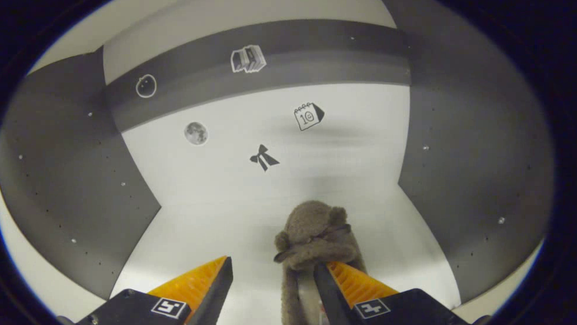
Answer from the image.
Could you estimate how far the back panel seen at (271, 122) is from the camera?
264 millimetres.
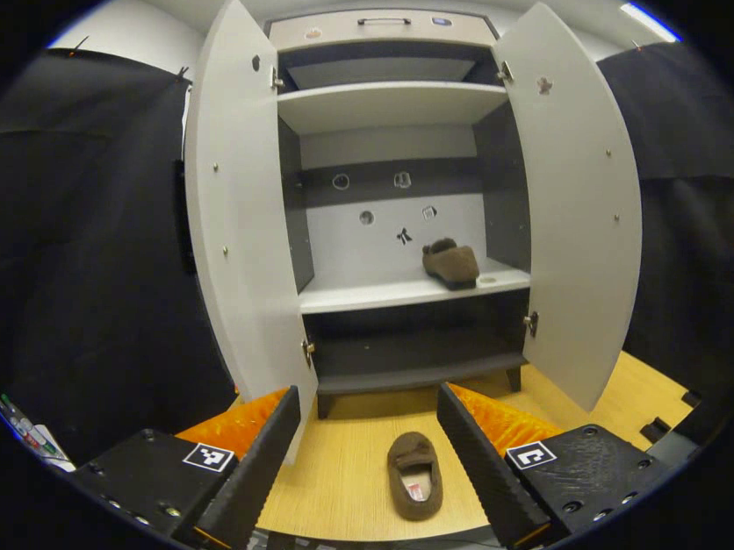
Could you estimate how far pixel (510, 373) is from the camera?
579 millimetres.
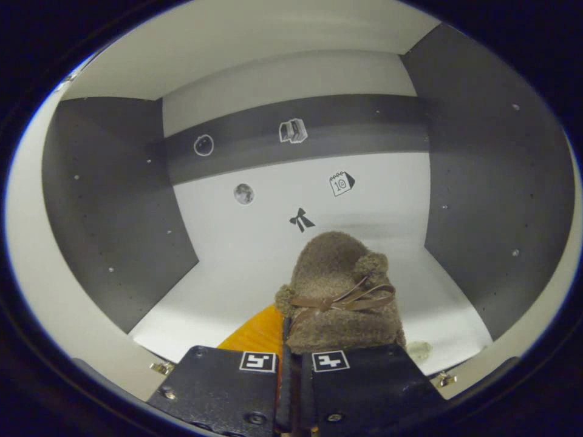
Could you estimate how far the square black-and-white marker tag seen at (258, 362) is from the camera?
58 millimetres.
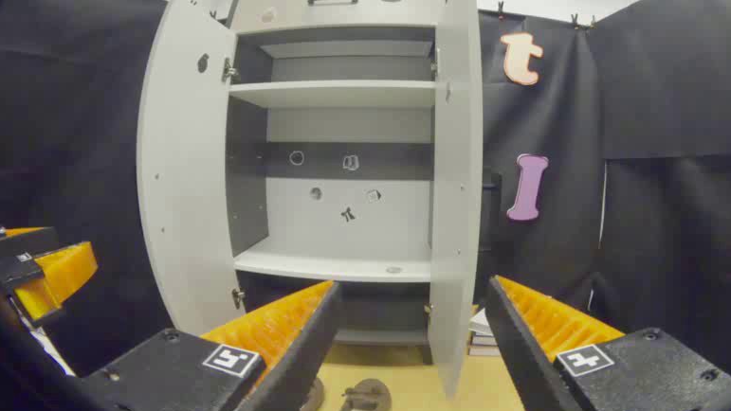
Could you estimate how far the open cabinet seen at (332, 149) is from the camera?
880 millimetres.
